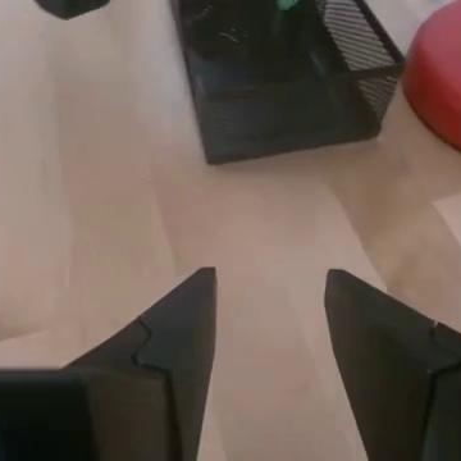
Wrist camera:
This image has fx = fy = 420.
left or right for the black organizer near [302, 49]
Tell me briefly. Answer: Right, no doubt.
how about the black organizer near [302, 49], up or down from the gripper's centerline in the gripper cam? Tell me briefly. Answer: Up, as the camera sees it.
